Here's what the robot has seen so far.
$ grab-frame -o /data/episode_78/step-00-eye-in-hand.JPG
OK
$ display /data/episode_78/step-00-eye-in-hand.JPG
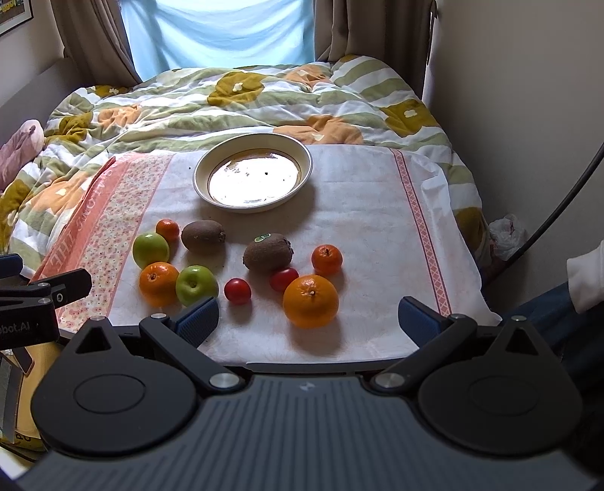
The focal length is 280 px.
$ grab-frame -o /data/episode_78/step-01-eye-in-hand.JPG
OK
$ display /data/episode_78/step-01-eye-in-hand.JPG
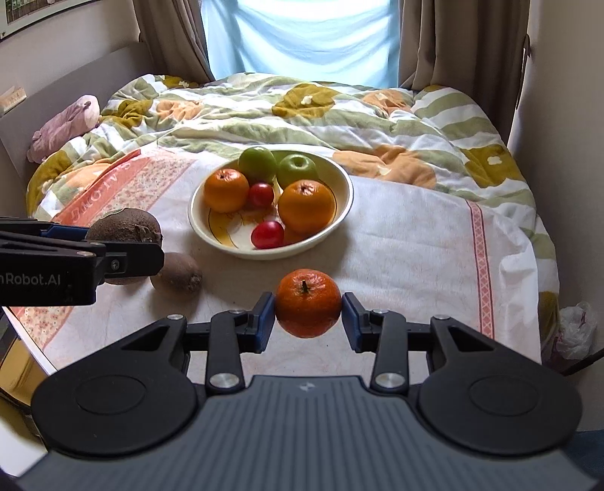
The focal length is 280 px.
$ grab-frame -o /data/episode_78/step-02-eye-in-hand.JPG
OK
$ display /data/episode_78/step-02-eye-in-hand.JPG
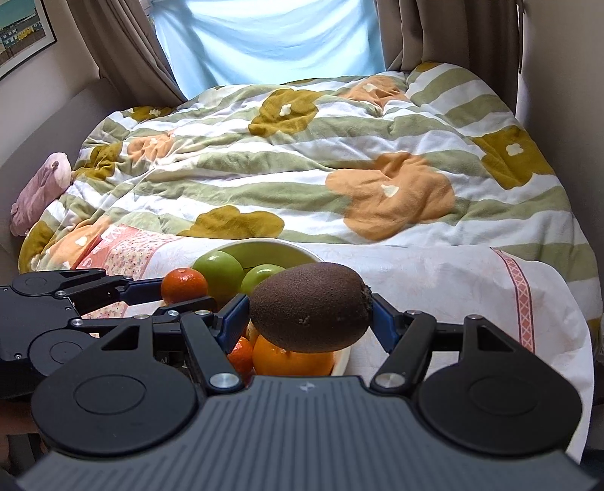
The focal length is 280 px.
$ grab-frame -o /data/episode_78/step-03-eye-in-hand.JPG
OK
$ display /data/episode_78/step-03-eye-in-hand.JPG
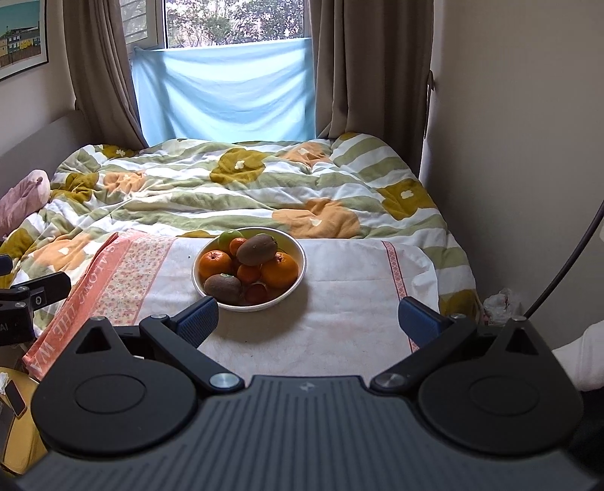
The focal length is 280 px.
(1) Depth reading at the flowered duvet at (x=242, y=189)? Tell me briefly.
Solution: The flowered duvet at (x=242, y=189) sits about 106.5 centimetres away.
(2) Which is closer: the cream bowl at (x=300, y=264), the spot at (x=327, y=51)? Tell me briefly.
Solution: Going with the cream bowl at (x=300, y=264).
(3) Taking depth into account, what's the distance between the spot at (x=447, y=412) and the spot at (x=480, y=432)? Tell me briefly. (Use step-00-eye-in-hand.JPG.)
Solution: Approximately 0.9 centimetres.
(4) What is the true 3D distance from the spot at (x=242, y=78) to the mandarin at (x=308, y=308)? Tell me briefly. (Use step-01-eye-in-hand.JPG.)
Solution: I'd say 143.6 centimetres.
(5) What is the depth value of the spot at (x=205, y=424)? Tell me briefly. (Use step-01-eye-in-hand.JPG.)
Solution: Roughly 4.2 centimetres.
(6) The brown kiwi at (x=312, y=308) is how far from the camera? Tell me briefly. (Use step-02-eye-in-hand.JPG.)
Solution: The camera is 11.7 centimetres from the brown kiwi at (x=312, y=308).
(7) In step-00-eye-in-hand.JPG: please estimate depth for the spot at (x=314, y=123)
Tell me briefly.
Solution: I'd estimate 91.5 centimetres.
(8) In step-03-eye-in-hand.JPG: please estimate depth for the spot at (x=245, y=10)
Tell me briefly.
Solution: Roughly 122.9 centimetres.
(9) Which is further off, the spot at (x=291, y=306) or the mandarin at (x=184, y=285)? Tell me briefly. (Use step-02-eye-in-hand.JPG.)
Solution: The farther one is the mandarin at (x=184, y=285).
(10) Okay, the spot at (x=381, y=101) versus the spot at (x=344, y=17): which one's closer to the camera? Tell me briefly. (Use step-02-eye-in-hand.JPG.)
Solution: the spot at (x=381, y=101)
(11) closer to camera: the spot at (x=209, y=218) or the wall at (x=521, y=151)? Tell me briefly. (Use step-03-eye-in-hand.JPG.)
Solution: The closer one is the wall at (x=521, y=151).
